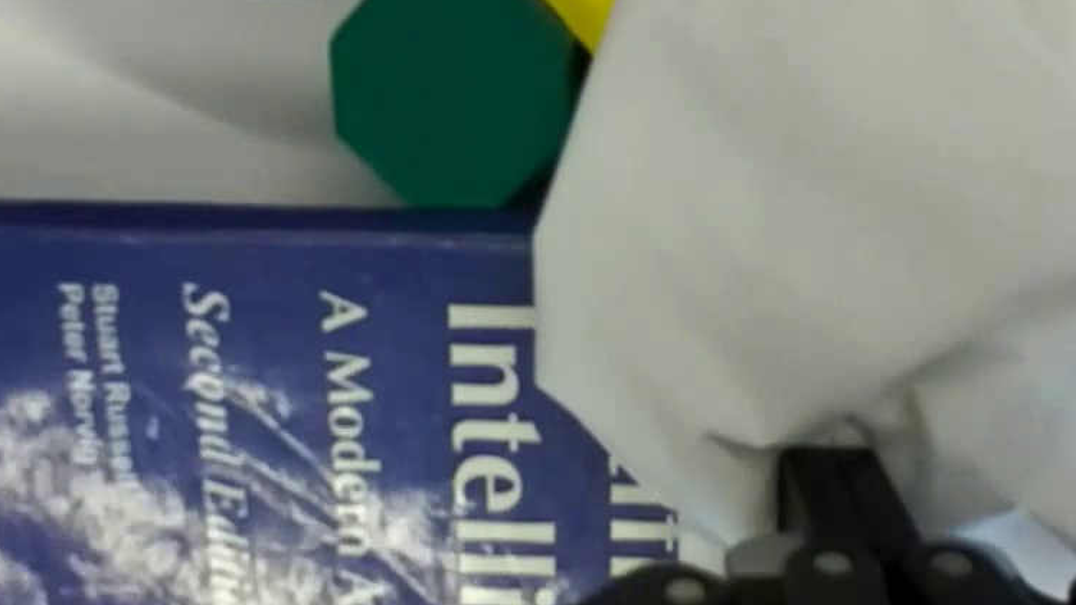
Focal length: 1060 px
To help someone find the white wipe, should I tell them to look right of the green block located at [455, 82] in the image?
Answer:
Yes
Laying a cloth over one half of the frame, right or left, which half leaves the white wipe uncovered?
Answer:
Left
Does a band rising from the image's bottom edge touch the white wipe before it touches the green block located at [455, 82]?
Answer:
Yes
